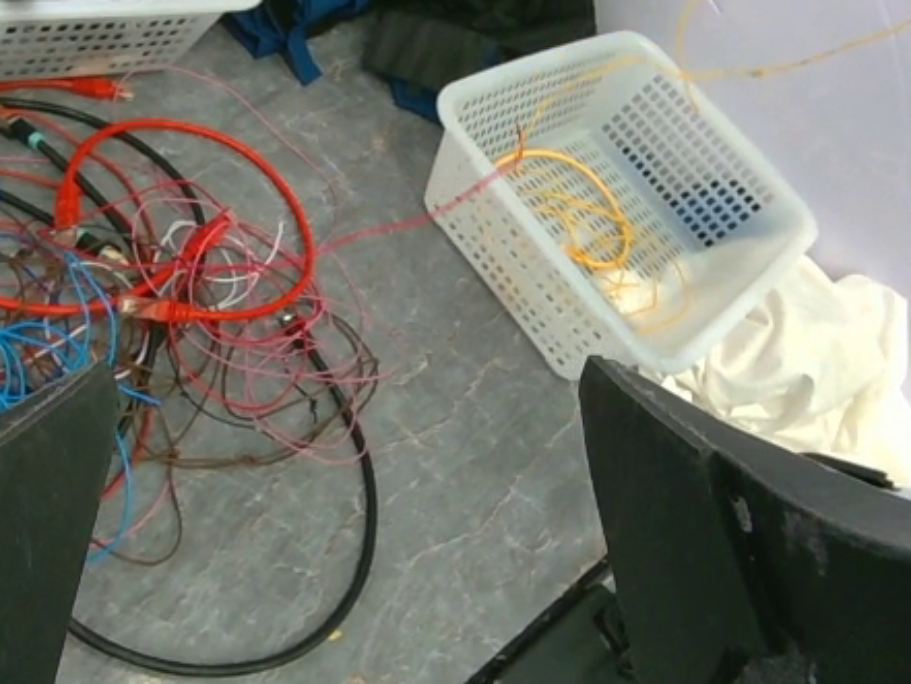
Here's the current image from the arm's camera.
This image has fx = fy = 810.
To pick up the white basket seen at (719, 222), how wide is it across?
Maybe 26.5 centimeters.
